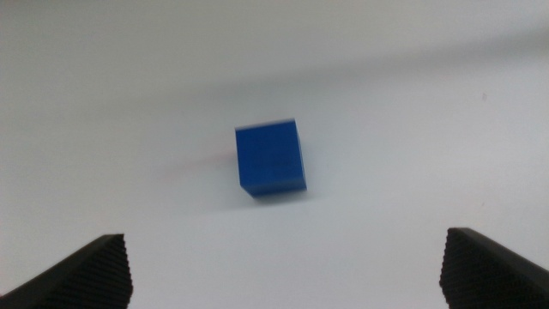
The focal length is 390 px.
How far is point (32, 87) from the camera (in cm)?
44.5
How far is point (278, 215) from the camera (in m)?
0.343
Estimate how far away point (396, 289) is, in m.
0.310
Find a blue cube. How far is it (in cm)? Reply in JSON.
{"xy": [270, 159], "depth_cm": 30.7}
